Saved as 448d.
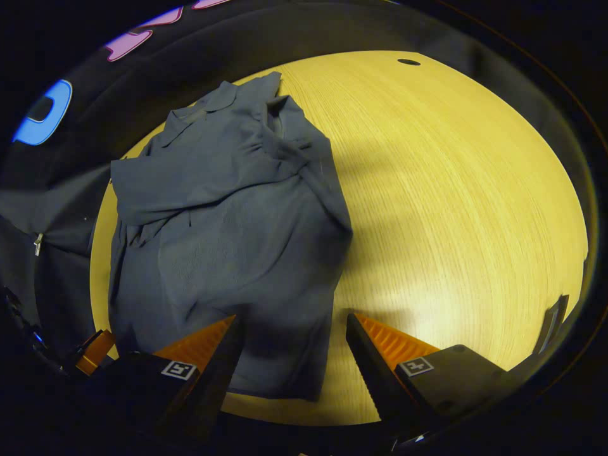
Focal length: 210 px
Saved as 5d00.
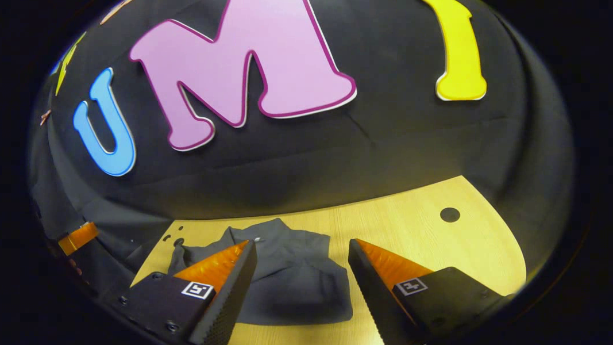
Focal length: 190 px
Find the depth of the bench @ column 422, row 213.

15.2 in

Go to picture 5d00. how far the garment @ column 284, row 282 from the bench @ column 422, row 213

14.4 in

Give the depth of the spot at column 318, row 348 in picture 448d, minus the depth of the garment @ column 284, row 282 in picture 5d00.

-7.0 in

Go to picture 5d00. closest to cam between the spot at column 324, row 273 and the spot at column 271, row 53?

the spot at column 271, row 53

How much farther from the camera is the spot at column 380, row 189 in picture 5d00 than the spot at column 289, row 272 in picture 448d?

11.5 in

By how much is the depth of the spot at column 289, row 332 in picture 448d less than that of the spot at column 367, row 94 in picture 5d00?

5.0 in

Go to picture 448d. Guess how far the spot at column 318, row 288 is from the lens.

6.2 in

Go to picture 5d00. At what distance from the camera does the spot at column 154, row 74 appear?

8.0 in

